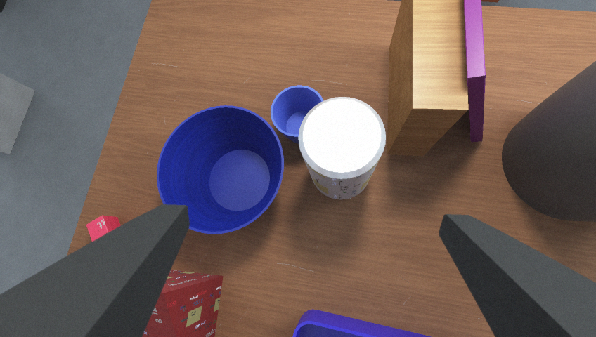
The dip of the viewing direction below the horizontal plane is 75 degrees.
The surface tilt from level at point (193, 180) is 66 degrees.
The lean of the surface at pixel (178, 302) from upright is 0 degrees.
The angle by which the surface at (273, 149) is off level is 68 degrees.
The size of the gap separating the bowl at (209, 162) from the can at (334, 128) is 2.1 cm.
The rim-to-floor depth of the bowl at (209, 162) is 6.3 cm.
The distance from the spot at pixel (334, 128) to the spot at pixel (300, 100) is 12.9 cm.
